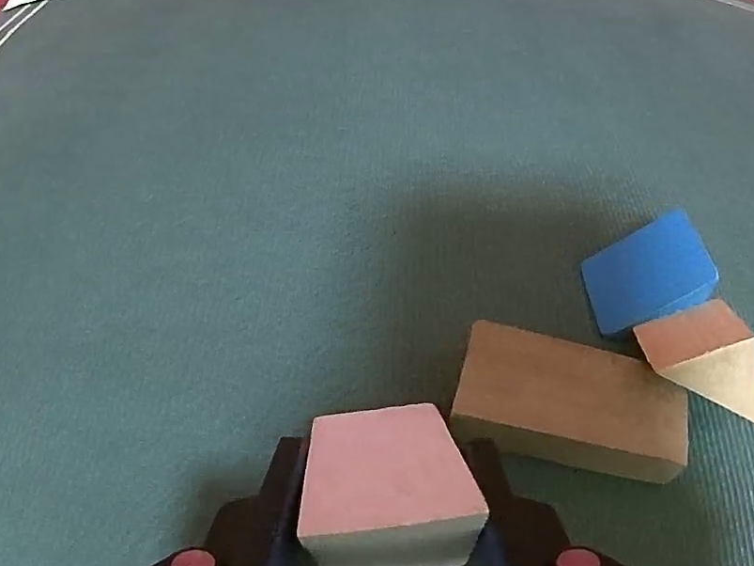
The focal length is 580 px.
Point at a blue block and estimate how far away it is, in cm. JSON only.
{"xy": [648, 268], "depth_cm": 15.7}
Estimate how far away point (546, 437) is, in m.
0.125
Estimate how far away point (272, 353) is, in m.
0.149
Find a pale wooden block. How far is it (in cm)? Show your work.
Pixel: (390, 495)
Edges: (299, 504), (474, 480)
Size in pixels = √((474 - 299)² + (504 - 480)²) = 177 px
True size ≈ 3.1 cm
Distance = focal length × true size / size in pixels = 580 × 3.1 / 177 = 10.2 cm
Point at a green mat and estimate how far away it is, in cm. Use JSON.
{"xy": [59, 300], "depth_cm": 15.6}
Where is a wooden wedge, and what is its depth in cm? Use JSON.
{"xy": [706, 363], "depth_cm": 12.3}
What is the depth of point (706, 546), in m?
0.118
